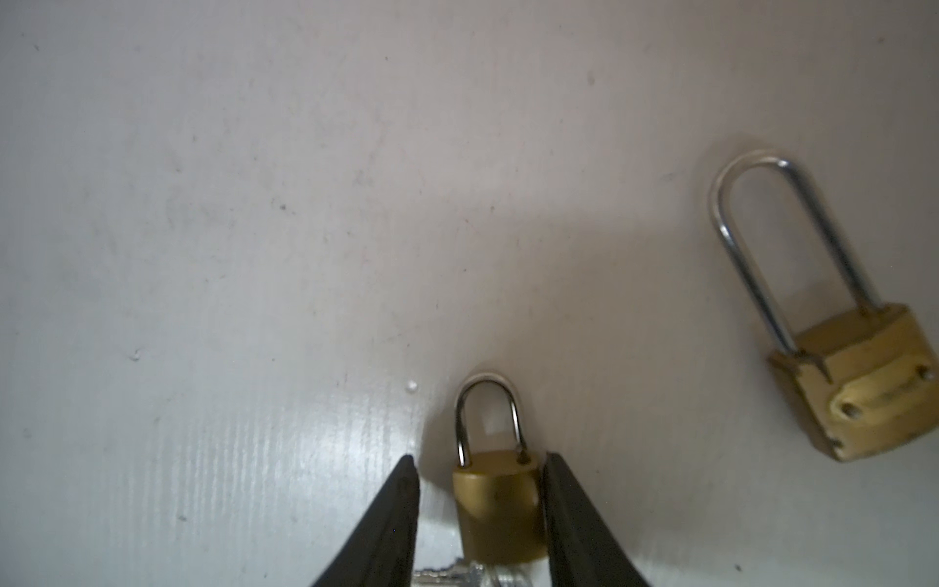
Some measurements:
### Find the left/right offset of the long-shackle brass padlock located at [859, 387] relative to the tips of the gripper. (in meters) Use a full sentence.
Laterally, the long-shackle brass padlock located at [859, 387] lies away from the gripper tips by 0.091 meters to the right.

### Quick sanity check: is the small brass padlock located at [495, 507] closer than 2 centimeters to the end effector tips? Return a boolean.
True

